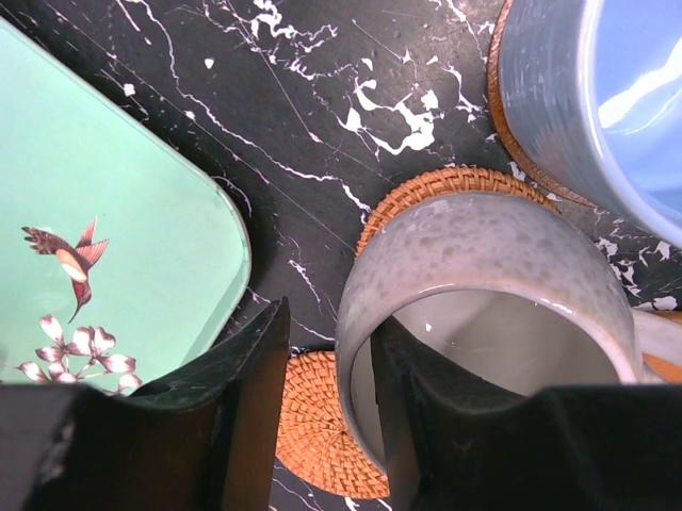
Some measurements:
<question>Depth-wise, the surface at (475, 142) or the surface at (42, 250): which comes first?</question>
<answer>The closer one is the surface at (475, 142).</answer>
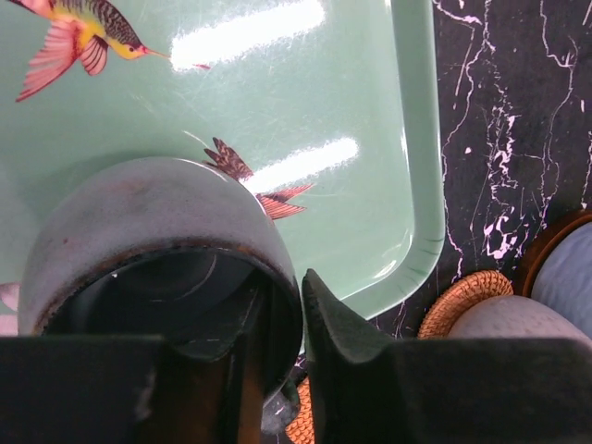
<question>Depth-wise, the surface at (163, 137) or the surface at (455, 31): which comes first?</question>
<answer>The closer one is the surface at (163, 137).</answer>
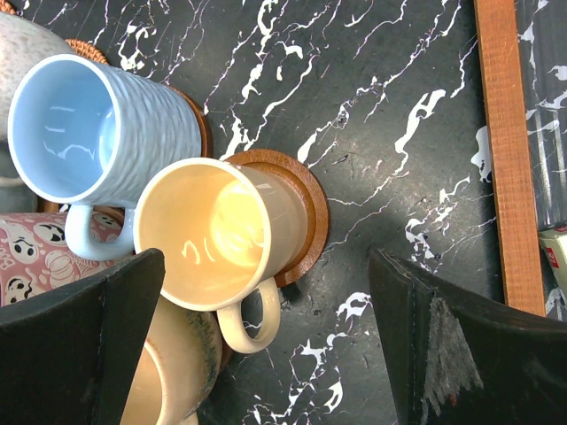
<question>Depth-wise, the surface at (168, 365) or the surface at (252, 71): which comes first?</question>
<answer>The closer one is the surface at (168, 365).</answer>
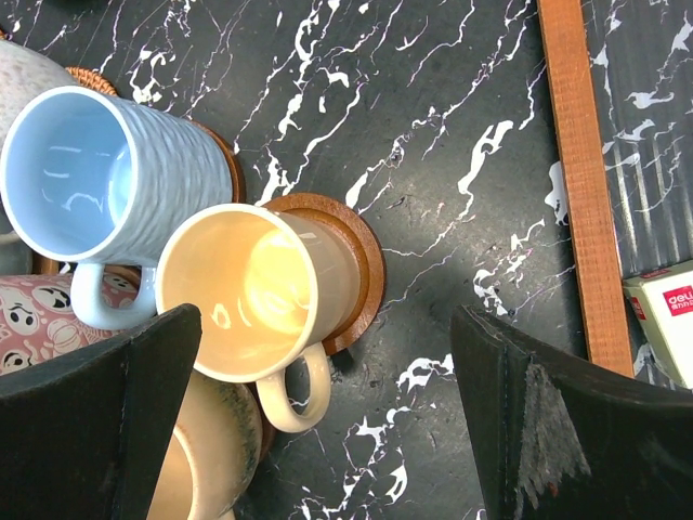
<question>Depth-wise, the surface at (524, 23) or the surface at (129, 17): which comes first?</question>
<answer>The closer one is the surface at (524, 23).</answer>
